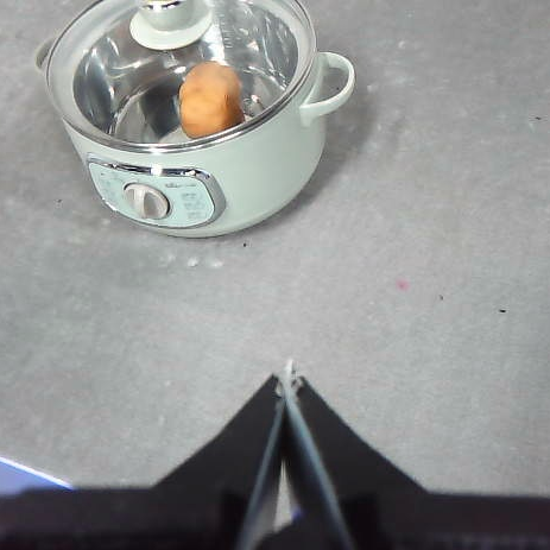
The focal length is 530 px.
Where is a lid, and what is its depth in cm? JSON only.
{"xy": [113, 86], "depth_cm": 54.7}
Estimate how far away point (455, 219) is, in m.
0.529
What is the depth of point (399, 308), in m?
0.485
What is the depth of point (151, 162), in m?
0.432
